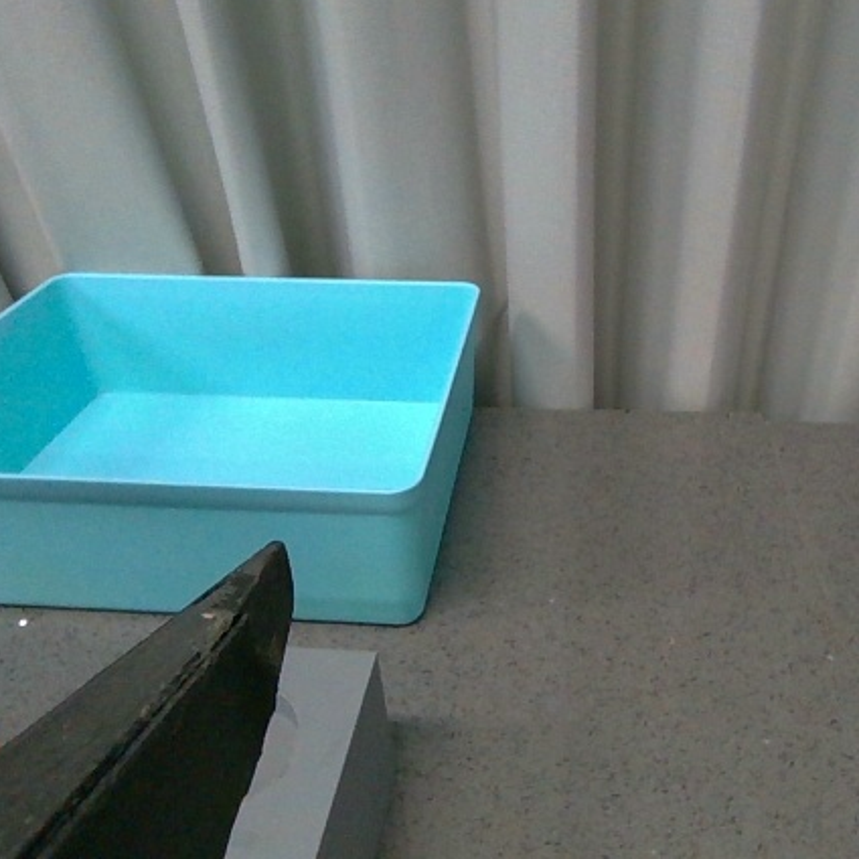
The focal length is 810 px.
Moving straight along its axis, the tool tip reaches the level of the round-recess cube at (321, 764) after 10.1 centimetres.
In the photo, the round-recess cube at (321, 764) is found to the left of the gripper.
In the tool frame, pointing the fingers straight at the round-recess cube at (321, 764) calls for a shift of 8.6 centimetres left and 18.8 centimetres down.
